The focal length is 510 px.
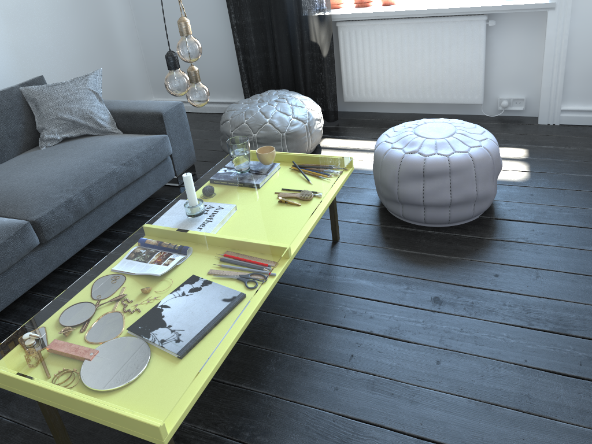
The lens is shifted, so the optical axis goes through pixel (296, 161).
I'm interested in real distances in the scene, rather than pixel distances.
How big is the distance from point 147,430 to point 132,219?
1782 millimetres

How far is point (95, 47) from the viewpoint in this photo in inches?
153

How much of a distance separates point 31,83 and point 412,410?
2.70m

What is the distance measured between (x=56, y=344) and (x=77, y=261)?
31.2 ft

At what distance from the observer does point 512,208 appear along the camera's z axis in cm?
244

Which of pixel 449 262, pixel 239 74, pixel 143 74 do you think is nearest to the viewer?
pixel 449 262

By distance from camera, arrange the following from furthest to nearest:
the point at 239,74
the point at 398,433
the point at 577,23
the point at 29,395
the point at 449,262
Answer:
the point at 239,74 > the point at 577,23 > the point at 449,262 > the point at 398,433 > the point at 29,395

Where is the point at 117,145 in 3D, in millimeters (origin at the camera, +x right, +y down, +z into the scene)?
(-965, -86, 2755)

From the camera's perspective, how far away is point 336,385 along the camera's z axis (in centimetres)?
163

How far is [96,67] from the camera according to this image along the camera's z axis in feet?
12.9

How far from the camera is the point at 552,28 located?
304cm

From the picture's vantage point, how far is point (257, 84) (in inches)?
152

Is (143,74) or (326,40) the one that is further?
(143,74)

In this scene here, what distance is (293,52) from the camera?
3.63 m

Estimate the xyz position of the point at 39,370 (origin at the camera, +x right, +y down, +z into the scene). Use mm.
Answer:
(-5144, 4193, 10213)

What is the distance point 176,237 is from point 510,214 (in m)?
10.1

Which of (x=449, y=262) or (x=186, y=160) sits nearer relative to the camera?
(x=449, y=262)

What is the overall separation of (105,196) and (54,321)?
986cm

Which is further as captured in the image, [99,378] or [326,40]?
[99,378]

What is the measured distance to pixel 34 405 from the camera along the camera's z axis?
170 cm

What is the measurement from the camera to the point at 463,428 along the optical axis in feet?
4.75

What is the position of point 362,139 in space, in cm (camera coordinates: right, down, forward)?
(45, -15, 344)

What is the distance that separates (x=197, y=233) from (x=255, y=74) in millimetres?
3231
